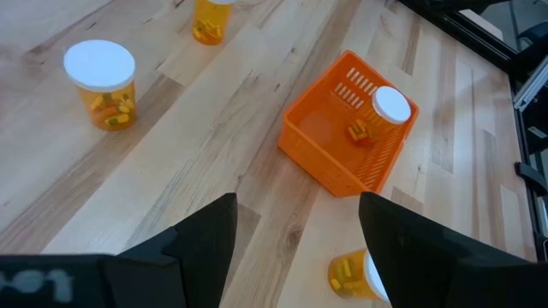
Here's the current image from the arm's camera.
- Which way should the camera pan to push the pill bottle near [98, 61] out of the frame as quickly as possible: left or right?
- Right.
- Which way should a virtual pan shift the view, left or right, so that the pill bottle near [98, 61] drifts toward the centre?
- Left.
